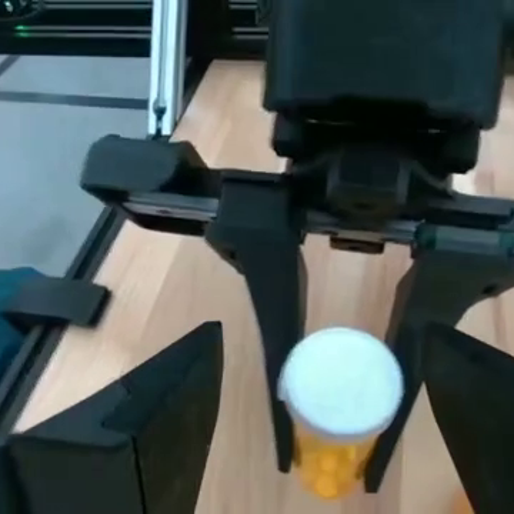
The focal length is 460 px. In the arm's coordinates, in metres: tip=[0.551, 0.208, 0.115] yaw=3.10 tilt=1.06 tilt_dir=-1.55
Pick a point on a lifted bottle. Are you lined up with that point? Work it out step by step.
Lifted bottle: pixel (339, 407)
Spot straight below the gripper: (321, 338)
Offset right in the image ≈ 0.003 m
Offset up in the image ≈ -0.018 m
Image right, in the arm's axes = (cos(yaw), sin(yaw)) = (cos(3.10), sin(3.10)) = (-0.999, 0.042)
Image up, in the arm's axes = (-sin(yaw), cos(yaw)) = (-0.042, -0.999)
Move = offset right × image right + offset up × image up = 0.003 × (-0.999, 0.042) + (-0.018) × (-0.042, -0.999) = (-0.002, 0.018) m
Target = tip + move = (0.551, 0.208) + (-0.002, 0.018) = (0.549, 0.226) m
Distance to move = √((-0.002)² + 0.018²) = 0.018 m
Lined up (within 0.02 m)? 0.018 < 0.02, so yes
